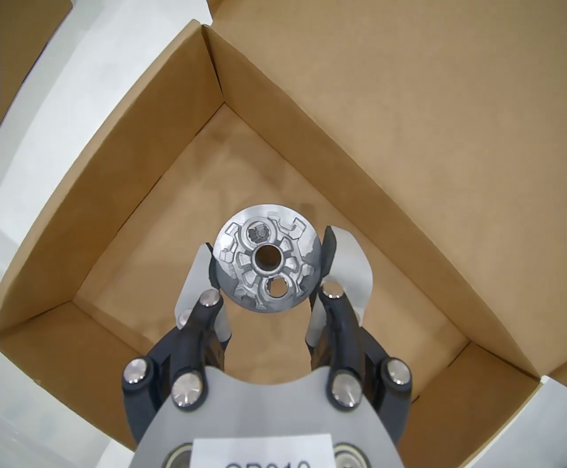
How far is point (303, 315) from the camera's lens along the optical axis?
18.6 centimetres

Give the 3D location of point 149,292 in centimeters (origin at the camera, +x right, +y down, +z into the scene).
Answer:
(-11.1, 4.4, 17.3)

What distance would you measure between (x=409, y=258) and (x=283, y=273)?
0.096 m

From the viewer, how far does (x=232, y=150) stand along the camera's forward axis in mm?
162

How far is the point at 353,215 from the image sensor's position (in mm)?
161

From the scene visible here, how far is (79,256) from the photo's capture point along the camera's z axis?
0.454ft

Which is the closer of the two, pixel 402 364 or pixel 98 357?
pixel 402 364

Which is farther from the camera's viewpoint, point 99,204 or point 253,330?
point 253,330

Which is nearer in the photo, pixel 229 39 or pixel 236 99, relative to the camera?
pixel 229 39

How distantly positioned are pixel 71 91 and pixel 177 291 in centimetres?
18.3

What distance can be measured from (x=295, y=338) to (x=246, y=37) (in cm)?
20.6

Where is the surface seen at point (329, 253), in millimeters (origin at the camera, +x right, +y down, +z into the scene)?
(22, 8, 104)

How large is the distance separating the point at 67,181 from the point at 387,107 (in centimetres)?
15.9

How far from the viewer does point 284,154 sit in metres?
0.160

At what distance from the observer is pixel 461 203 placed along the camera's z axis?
109 mm

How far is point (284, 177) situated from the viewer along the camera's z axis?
6.62 inches

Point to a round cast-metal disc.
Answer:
(268,263)

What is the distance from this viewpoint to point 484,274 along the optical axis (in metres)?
0.114
